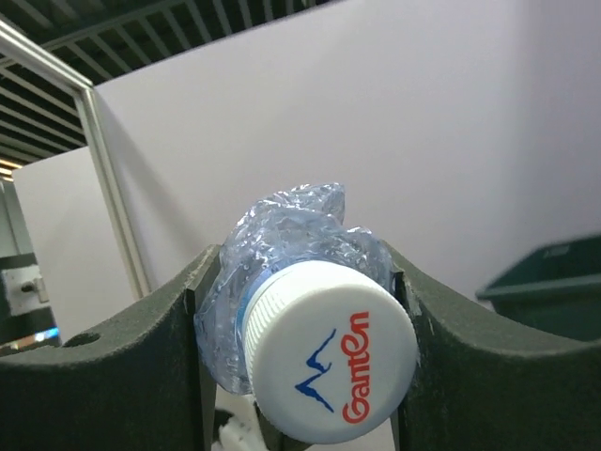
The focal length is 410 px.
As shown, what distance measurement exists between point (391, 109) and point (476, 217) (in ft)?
0.871

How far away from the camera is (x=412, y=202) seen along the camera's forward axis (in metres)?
0.798

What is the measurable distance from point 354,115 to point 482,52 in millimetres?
266

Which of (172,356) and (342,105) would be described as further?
(342,105)

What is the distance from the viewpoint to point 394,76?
0.797m

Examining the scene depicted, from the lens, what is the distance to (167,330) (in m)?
0.084

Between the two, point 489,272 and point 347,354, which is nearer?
point 347,354

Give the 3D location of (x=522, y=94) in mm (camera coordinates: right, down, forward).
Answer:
(418, -247, 776)

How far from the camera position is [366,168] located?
806 mm

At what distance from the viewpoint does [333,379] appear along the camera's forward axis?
3.26 inches

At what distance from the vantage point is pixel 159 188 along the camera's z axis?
84.8 cm

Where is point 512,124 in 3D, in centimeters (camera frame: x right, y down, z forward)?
(40.0, -19.1, 77.9)

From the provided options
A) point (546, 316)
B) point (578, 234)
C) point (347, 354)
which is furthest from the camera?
point (578, 234)

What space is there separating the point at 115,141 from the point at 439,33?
69.1 centimetres

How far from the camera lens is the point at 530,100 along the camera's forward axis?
30.51 inches

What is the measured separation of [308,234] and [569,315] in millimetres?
446

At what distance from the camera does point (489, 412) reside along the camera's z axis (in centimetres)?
5.8

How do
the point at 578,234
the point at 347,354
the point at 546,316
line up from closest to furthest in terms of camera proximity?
the point at 347,354 → the point at 546,316 → the point at 578,234

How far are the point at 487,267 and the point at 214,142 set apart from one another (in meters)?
0.593

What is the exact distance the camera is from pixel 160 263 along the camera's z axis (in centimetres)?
84.9

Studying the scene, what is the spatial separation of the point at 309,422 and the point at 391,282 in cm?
4.3

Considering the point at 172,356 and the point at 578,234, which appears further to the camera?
the point at 578,234

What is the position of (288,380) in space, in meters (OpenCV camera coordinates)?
(-0.002, 0.031, 0.081)
